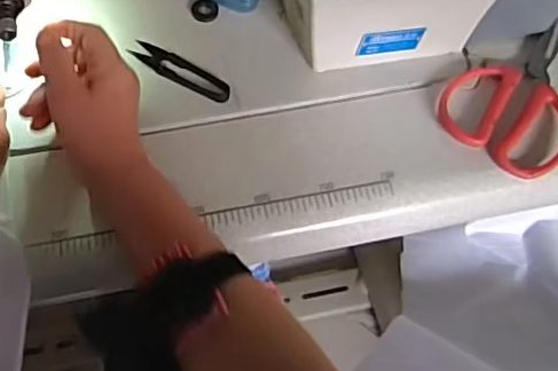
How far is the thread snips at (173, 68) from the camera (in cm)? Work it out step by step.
Opposite edges: (130, 50), (230, 96)
Physical span ≈ 9.4 cm
Apparent span = √((230 - 130)² + (96 - 50)²) = 110 px
Focal length ≈ 660 px
Depth = focal length × physical span / apparent span = 660 × 9.4 / 110 = 56.4 cm
